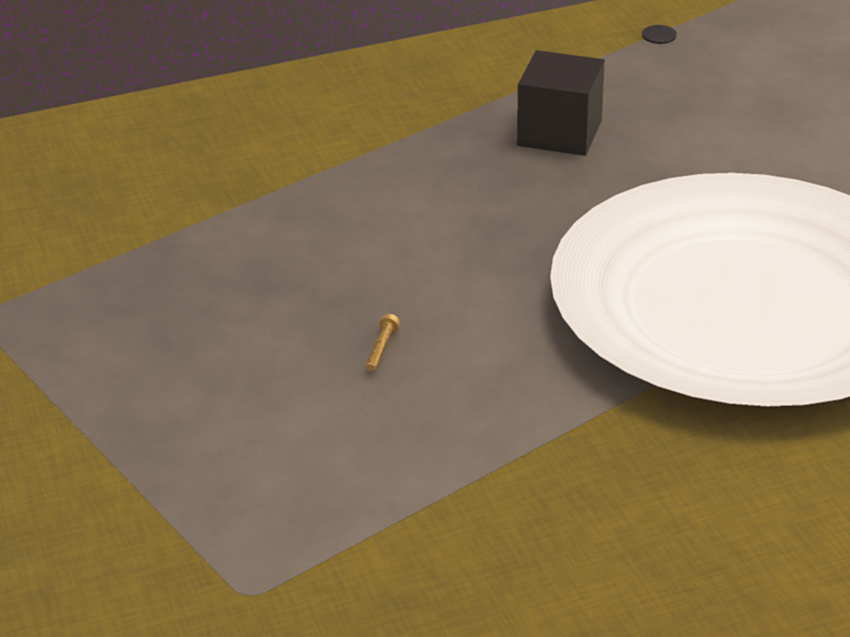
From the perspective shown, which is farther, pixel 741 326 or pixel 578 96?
pixel 578 96

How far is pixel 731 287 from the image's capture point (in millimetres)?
922

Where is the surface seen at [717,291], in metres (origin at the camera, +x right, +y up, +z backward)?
(0.142, 0.013, -0.920)

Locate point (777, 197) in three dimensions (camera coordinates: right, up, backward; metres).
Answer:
(0.180, 0.062, -0.966)

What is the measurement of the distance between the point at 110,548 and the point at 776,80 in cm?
50.4

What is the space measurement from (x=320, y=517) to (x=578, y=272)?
0.643ft

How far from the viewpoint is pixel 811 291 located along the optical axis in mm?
919

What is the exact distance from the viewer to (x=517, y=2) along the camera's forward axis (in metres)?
1.496

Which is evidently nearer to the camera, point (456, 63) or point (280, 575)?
point (280, 575)

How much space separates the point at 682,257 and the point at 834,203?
0.085 m

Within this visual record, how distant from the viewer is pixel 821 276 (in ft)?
3.045

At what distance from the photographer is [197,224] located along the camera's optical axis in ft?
3.219

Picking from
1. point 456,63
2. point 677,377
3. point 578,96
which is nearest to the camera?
point 677,377

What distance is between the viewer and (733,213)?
962mm

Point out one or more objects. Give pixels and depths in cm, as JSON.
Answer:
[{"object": "bolt", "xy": [387, 329], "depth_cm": 89.5}, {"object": "cube", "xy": [560, 103], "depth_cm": 101.2}]

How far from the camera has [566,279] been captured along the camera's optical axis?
2.983 feet

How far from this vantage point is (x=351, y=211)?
98.9 cm

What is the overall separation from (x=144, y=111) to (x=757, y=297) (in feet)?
1.221
